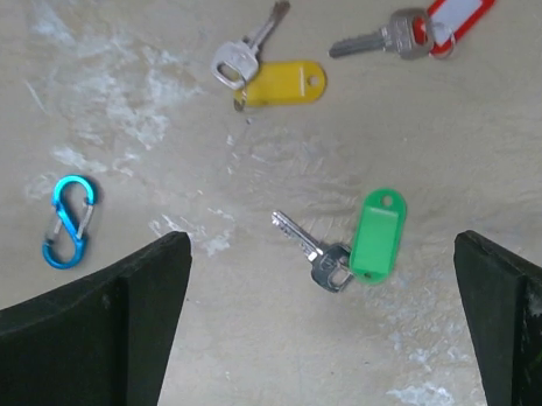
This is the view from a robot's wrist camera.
To place the yellow-tagged key at pixel (272, 76) at the red-tagged key at pixel (428, 23), the robot would have to move it horizontally to the right in the image.
To line up with the green-tagged key at pixel (359, 240), the gripper should sidestep right.
Along the image's vertical axis, the green-tagged key at pixel (359, 240) is displaced from the yellow-tagged key at pixel (272, 76) in this direction: down.
For the red-tagged key at pixel (428, 23) versus the green-tagged key at pixel (359, 240) in the camera frame, the vertical direction is up.
